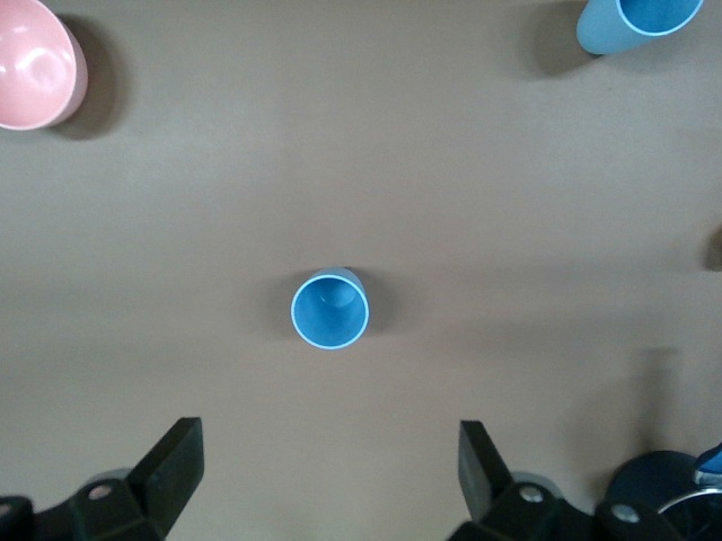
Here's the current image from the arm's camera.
the point at x=1, y=210 depth value:
53.3 centimetres
the point at x=676, y=326 z-depth:
54.5 centimetres
the point at x=658, y=73 camera range:
48.7 centimetres
